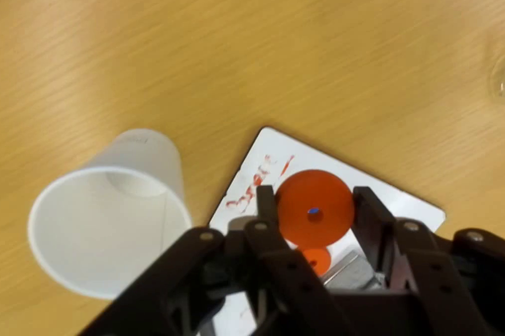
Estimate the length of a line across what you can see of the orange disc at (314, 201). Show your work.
Physical size ~ 3.5 cm
Endpoints: (311, 170), (320, 247)
Size in pixels = sqrt((320 - 311)**2 + (247 - 170)**2) = 78 px
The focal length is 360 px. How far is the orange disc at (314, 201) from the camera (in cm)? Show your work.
Distance from the camera = focal length * physical size / size in pixels = 360 * 3.5 / 78 = 16.2 cm
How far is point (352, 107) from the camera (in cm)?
29.7
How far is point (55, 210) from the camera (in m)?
0.206
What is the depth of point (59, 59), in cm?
26.3
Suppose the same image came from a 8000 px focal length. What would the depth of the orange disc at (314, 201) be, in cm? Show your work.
Distance from the camera = focal length * physical size / size in pixels = 8000 * 3.5 / 78 = 359.0 cm
